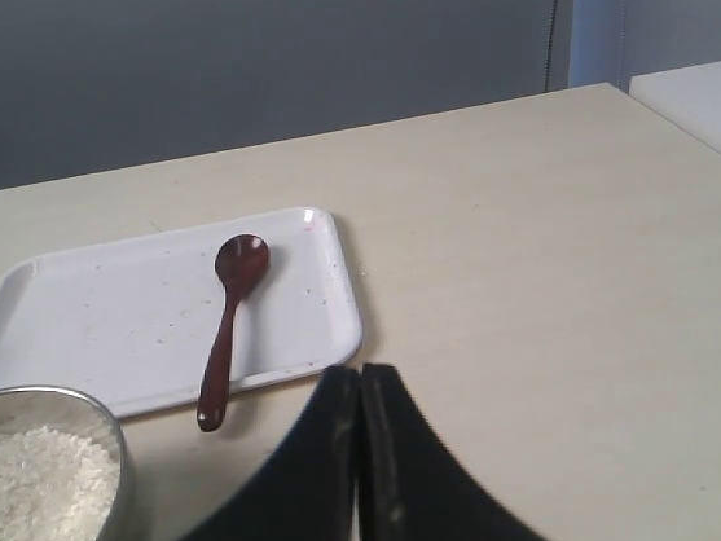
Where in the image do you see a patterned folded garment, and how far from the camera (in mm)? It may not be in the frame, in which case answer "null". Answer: null
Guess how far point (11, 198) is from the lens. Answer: 653 mm.
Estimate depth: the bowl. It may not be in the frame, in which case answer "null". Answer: 303 mm.
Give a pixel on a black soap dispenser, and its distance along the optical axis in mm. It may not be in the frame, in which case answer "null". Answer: null
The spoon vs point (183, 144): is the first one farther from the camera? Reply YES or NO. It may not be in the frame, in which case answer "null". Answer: NO.
